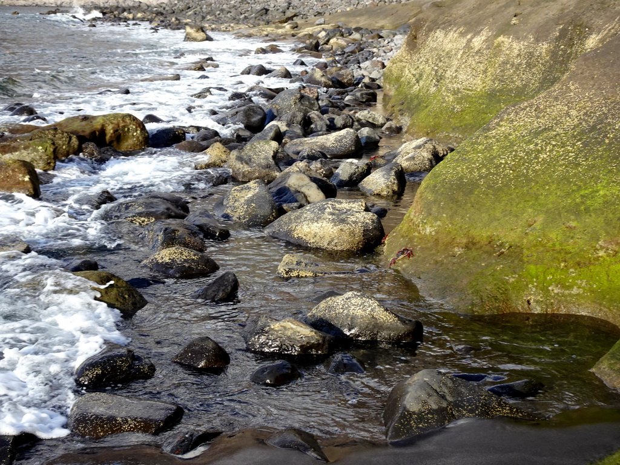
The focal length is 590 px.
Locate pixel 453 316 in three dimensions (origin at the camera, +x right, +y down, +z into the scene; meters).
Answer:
(1.27, 0.75, 5.20)

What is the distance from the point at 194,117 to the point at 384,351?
33.3 feet

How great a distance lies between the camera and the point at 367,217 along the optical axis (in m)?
7.02

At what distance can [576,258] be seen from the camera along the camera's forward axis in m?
5.10

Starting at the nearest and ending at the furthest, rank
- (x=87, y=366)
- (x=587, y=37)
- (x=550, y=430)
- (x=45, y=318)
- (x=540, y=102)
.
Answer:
(x=550, y=430), (x=87, y=366), (x=45, y=318), (x=540, y=102), (x=587, y=37)

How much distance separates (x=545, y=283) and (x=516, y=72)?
18.1ft

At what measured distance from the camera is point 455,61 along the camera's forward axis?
11141 millimetres

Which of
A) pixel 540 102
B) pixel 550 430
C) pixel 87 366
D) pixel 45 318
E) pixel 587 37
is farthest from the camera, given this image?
pixel 587 37

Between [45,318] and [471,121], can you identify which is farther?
[471,121]

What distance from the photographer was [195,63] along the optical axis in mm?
21859

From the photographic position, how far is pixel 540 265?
5.23 meters

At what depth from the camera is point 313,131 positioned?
12289 millimetres

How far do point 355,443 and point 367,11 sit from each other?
29140mm

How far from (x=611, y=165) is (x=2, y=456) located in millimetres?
5425

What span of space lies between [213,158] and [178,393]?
6.74m

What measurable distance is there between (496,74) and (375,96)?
5.33 metres

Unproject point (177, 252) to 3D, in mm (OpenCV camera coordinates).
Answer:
(-1411, 216, 6277)

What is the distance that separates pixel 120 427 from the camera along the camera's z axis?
12.2 ft

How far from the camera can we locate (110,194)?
8.75 metres

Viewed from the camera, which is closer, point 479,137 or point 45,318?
point 45,318

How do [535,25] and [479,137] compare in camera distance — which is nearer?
[479,137]

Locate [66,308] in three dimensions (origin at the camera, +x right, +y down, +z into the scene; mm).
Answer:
(-2198, 685, 5309)

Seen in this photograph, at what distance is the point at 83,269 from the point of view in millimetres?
6082
